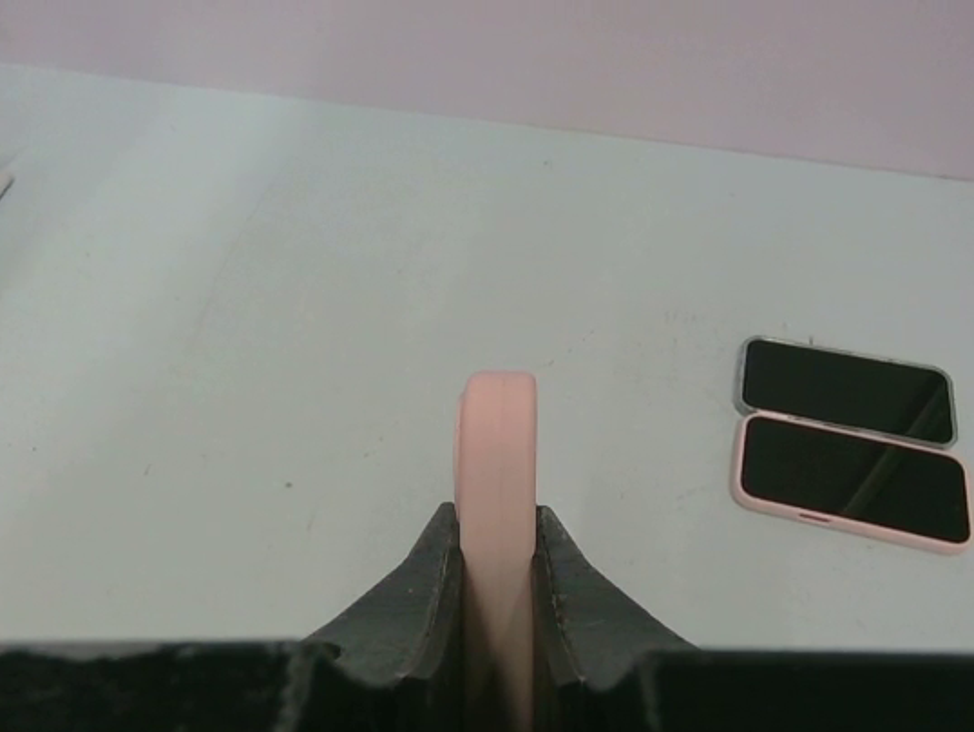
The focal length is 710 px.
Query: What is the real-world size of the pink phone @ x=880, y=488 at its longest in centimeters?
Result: 15.2
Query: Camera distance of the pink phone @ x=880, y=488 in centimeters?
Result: 46.6
